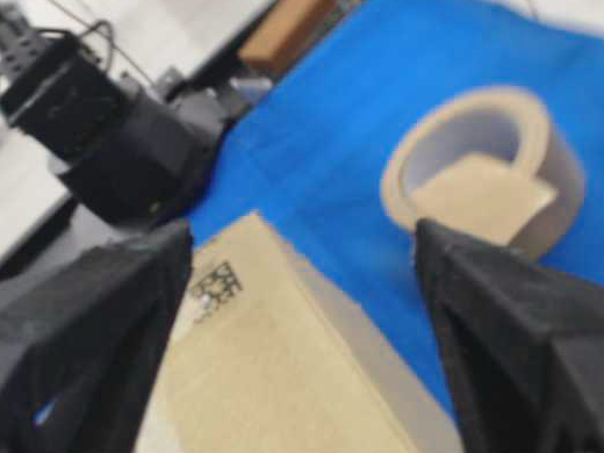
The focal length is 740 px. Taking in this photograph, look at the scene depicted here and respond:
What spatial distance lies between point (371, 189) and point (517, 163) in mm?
149

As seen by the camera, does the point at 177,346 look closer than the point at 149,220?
Yes

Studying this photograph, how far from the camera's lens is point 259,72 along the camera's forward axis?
0.749 meters

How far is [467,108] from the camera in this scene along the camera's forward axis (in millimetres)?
446

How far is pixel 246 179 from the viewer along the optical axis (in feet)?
2.075

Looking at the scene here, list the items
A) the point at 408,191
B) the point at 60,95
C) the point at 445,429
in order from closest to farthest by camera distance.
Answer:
the point at 445,429
the point at 408,191
the point at 60,95

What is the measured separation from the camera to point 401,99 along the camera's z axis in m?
0.567

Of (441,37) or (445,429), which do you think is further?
(441,37)

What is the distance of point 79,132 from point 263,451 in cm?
45.3

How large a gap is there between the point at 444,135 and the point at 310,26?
31.3cm

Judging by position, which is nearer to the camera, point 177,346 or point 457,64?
point 177,346

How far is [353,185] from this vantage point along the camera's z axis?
536mm

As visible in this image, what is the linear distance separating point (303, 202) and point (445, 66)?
0.149 meters

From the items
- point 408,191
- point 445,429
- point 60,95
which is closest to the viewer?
point 445,429

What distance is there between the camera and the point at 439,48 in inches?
22.82

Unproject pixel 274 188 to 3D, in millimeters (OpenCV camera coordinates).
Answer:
(-22, -31, 597)

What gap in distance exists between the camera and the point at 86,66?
2.089 feet

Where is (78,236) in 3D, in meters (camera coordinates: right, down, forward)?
(-0.216, 0.010, 0.711)

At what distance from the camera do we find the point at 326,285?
40.3cm

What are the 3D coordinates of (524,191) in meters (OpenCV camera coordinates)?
(0.110, -0.018, 0.368)

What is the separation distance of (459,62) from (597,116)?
0.461ft

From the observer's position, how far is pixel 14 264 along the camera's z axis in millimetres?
751

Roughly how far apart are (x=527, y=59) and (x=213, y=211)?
0.930 feet
